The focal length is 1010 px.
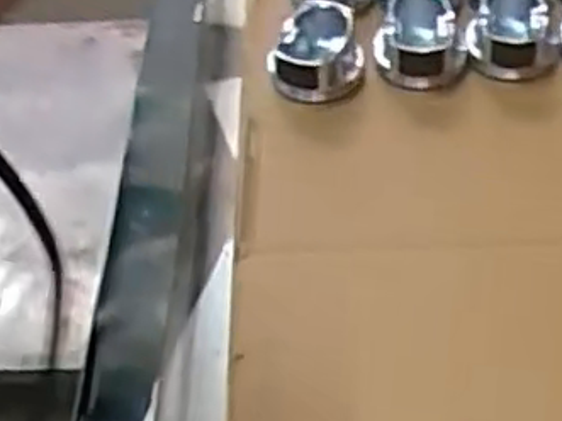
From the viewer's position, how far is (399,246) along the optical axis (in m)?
0.672

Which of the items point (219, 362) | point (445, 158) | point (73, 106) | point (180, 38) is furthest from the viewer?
point (73, 106)

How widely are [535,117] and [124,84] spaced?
124.0 centimetres

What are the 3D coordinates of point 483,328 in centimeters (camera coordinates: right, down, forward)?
(13.5, 7.9, 66.4)

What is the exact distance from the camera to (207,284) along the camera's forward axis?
0.676m

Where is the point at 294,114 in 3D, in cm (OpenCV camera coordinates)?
(1.1, -7.2, 77.0)

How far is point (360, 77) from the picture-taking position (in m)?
0.770

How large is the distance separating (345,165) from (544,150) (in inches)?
5.67

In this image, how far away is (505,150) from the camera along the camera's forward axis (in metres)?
0.717

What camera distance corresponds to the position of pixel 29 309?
154.2cm

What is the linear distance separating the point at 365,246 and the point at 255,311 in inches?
3.38

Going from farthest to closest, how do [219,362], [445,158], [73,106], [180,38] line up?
[73,106], [180,38], [445,158], [219,362]

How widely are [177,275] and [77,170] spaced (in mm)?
1119

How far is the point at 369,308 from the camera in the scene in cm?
67.7

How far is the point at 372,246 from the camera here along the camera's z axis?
2.214ft

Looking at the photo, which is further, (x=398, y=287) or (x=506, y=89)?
(x=506, y=89)

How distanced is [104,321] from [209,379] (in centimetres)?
8.7

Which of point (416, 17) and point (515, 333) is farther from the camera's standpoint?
point (416, 17)

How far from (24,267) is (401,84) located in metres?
0.969

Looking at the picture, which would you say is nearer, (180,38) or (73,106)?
(180,38)

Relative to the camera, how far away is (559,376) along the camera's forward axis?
64.9cm

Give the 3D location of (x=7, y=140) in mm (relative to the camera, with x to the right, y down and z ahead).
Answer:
(-479, -123, 1857)

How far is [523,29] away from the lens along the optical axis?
0.786 meters
